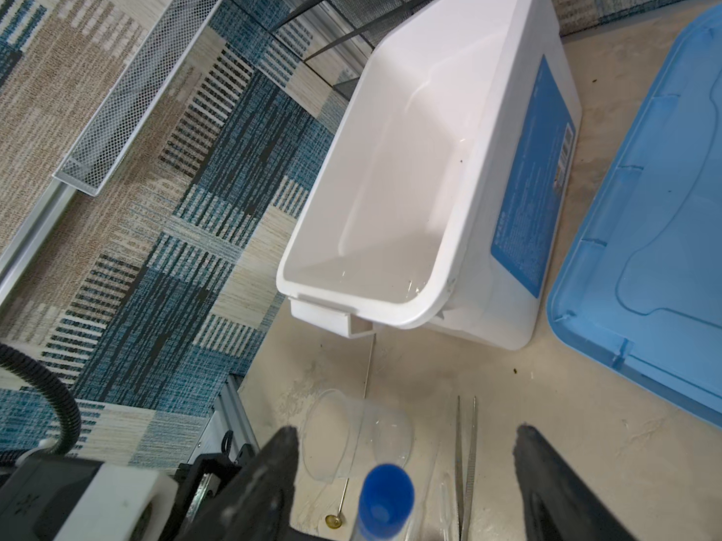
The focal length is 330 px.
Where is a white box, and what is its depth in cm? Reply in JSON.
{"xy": [374, 312], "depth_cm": 21.8}
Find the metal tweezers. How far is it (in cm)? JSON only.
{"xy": [467, 458], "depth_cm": 31.5}
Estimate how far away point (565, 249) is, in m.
0.33
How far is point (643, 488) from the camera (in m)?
0.23
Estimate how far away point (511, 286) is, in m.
0.27
